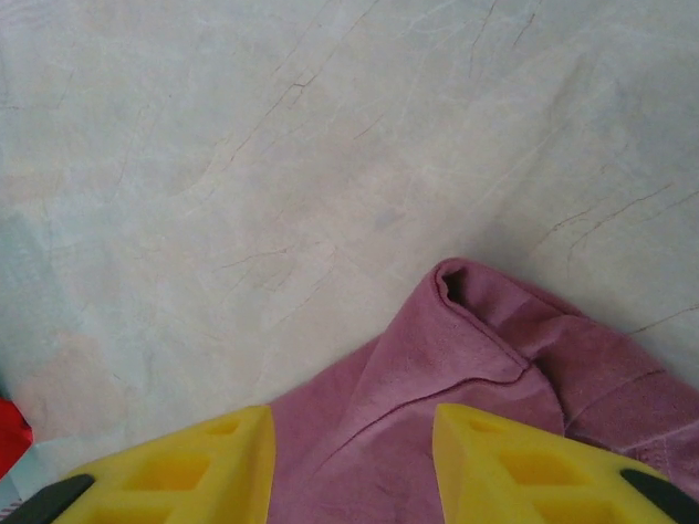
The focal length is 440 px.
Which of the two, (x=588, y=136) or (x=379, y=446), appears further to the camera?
(x=379, y=446)

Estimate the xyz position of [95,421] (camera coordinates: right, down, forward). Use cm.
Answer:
(-22.4, 14.1, 37.8)

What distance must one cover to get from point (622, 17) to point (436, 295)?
0.287 feet

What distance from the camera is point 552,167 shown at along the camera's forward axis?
12.2 cm

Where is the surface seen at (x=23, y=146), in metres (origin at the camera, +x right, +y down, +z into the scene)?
(-0.234, -0.083, 0.308)

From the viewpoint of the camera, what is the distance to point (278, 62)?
0.165 m

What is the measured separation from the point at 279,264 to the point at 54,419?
1.332ft

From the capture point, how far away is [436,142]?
139 mm

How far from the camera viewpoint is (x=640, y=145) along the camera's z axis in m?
0.110

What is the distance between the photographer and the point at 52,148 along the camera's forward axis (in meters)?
0.284

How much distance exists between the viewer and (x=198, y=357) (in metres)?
0.254

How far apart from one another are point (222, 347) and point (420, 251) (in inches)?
5.35

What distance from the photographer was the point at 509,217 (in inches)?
5.23

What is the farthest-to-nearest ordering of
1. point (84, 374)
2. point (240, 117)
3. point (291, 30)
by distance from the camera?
point (84, 374) > point (240, 117) > point (291, 30)

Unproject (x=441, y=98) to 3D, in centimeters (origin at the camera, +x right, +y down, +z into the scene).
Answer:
(2.9, -5.0, 13.4)

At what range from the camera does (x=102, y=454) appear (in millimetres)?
393

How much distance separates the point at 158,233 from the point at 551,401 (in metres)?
0.209

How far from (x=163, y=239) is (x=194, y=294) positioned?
0.036m

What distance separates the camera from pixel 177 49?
0.193 metres

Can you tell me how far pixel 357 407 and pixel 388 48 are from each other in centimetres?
13.9

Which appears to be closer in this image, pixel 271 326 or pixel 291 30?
pixel 291 30

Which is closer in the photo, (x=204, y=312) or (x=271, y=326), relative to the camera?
(x=271, y=326)

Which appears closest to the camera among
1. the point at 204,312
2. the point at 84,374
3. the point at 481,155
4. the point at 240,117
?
the point at 481,155
